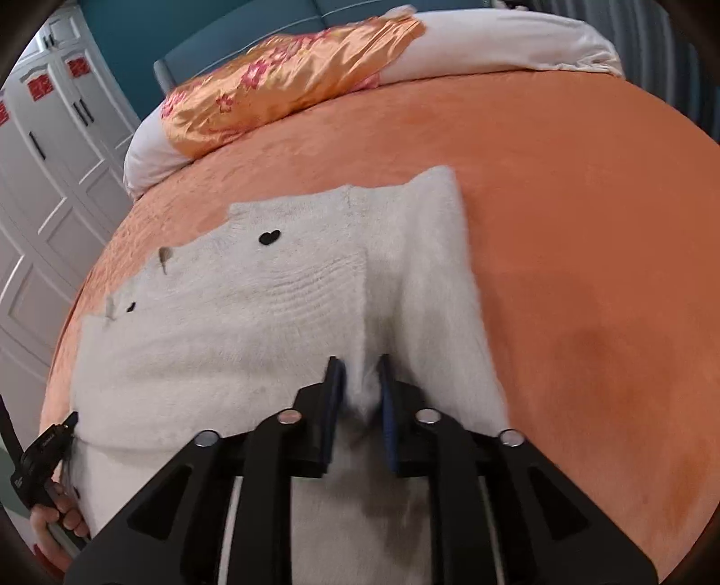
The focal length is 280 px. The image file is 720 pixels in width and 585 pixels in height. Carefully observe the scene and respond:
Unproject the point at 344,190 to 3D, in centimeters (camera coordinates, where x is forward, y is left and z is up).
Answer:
(21.4, 1.2, 8.5)

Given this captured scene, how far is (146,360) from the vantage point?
0.171 meters

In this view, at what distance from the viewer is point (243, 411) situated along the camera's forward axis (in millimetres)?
127

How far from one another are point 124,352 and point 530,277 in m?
0.336

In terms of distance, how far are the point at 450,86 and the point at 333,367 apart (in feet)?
1.751

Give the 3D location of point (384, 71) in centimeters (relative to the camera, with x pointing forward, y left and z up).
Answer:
(46.0, -5.6, 48.6)

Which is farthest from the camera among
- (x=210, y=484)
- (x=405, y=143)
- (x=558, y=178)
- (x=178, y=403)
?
(x=405, y=143)

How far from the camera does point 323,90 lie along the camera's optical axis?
506 mm

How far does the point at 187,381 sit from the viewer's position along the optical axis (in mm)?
151

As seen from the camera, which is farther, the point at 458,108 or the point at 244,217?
the point at 458,108

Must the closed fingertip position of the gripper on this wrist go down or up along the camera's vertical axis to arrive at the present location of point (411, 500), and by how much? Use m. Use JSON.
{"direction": "down", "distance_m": 0.046}

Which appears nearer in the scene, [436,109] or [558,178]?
[558,178]

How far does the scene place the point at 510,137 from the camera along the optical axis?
0.228m

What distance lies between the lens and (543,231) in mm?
150

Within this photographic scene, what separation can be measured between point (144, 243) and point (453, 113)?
560 millimetres

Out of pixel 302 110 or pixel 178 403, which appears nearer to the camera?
pixel 178 403

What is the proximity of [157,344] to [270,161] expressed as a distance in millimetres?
310

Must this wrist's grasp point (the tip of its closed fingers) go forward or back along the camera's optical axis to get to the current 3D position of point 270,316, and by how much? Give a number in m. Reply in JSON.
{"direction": "forward", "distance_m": 0.027}

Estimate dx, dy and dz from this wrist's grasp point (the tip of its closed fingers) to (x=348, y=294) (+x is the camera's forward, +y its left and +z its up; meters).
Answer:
(0.017, 0.007, 0.037)

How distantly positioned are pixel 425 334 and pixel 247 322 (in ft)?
0.345

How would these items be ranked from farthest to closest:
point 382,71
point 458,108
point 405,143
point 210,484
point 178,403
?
point 382,71 → point 458,108 → point 405,143 → point 178,403 → point 210,484

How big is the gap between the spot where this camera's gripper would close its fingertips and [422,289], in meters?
0.049

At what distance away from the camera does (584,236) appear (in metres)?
0.137

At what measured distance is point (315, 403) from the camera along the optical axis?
3.42 inches

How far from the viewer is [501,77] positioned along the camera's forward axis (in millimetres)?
389

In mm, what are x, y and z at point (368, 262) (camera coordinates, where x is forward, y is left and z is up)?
(156, -5, 19)

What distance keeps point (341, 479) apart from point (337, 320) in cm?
7.7
